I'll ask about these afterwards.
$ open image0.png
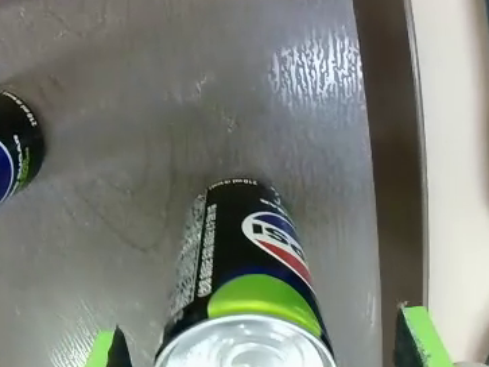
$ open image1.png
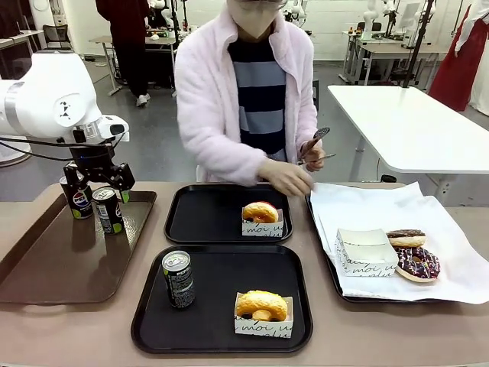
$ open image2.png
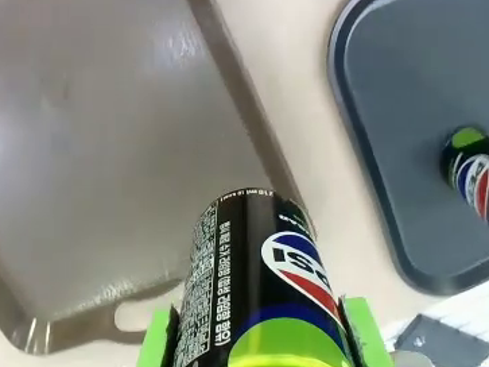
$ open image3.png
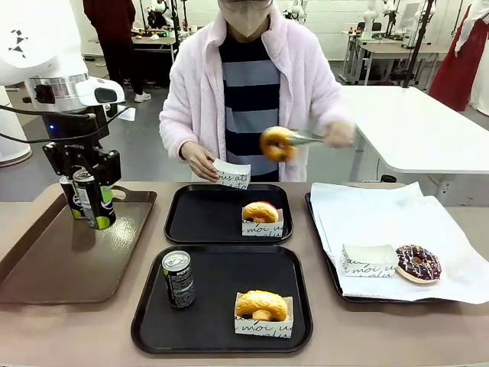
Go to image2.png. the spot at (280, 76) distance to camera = 34 centimetres.
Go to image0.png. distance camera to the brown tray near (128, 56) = 21 centimetres.
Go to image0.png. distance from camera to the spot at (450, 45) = 21 centimetres.
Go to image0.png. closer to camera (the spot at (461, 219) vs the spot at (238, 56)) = The spot at (238, 56).
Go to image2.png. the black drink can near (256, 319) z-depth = 11 centimetres.
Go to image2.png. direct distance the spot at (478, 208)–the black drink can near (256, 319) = 24 centimetres.
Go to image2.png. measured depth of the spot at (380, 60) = 33 centimetres.
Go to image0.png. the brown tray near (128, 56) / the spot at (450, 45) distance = 15 centimetres.
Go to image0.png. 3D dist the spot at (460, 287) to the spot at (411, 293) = 4 centimetres.
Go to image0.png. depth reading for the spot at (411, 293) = 23 centimetres.
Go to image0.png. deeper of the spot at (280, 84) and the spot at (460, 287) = The spot at (460, 287).
